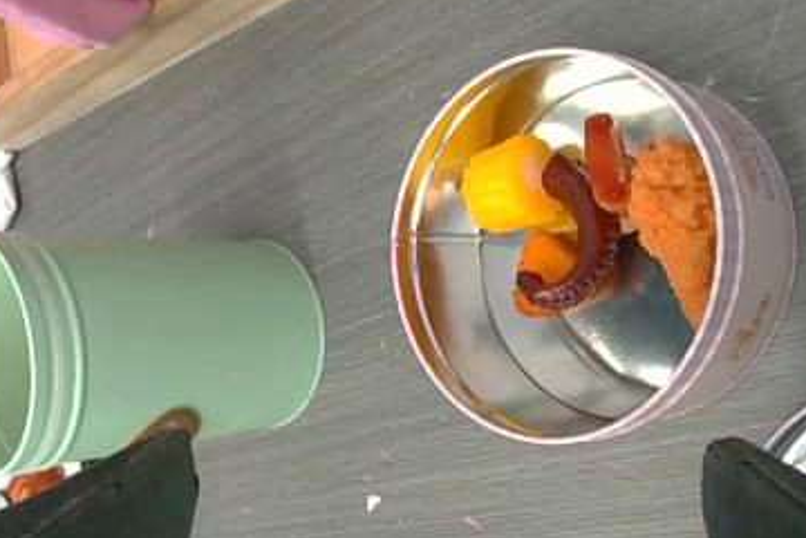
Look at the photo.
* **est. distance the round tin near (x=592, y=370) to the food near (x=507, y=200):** 0.078 m
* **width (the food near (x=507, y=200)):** 0.031 m
